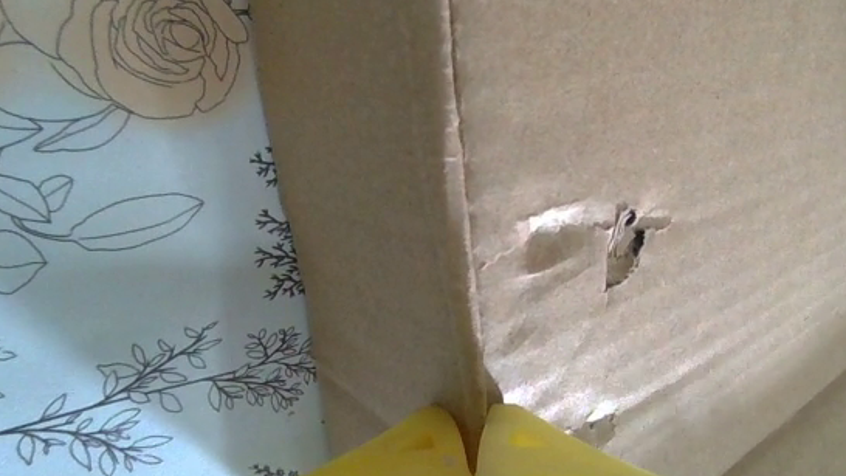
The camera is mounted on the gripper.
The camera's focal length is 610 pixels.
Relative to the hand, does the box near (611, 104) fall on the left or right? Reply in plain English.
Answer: The side of the gripper that the box near (611, 104) is on is the right.
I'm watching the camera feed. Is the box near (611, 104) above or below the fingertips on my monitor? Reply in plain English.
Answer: The box near (611, 104) appears above the fingertips in the image.
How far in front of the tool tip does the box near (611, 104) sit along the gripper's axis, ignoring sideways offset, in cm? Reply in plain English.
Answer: The approach depth from the fingertips to the box near (611, 104) is about 6 cm.
